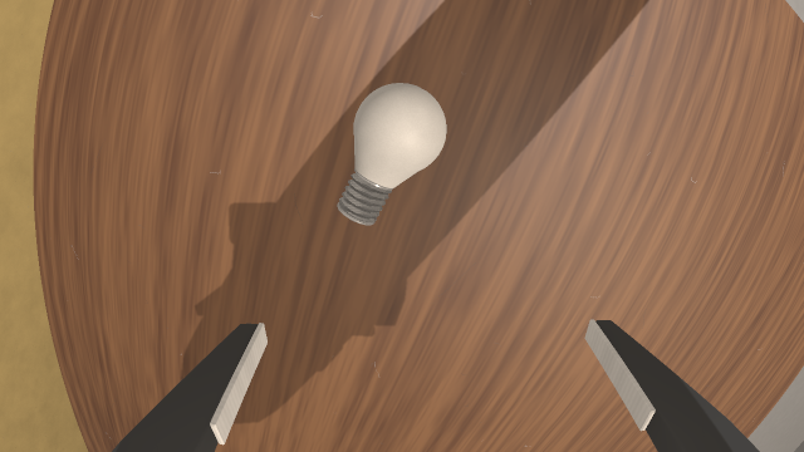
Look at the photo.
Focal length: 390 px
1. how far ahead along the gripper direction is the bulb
116 millimetres
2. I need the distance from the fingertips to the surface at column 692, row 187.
279 millimetres
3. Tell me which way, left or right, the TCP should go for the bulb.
left
